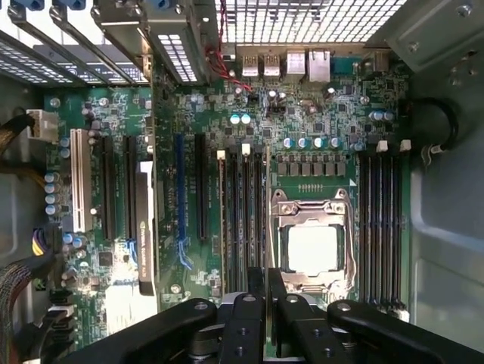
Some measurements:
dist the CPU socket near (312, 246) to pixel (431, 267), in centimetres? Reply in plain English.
The CPU socket near (312, 246) and pixel (431, 267) are 9.7cm apart.

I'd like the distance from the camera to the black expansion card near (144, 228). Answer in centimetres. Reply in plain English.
From the lens, the black expansion card near (144, 228) is about 19.2cm away.

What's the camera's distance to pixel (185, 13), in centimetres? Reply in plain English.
The estimated depth of pixel (185, 13) from the camera is 15.0cm.

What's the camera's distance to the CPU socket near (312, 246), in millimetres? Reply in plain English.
The estimated depth of the CPU socket near (312, 246) from the camera is 259mm.

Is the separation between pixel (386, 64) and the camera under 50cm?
Yes.

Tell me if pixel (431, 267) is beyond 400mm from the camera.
No.

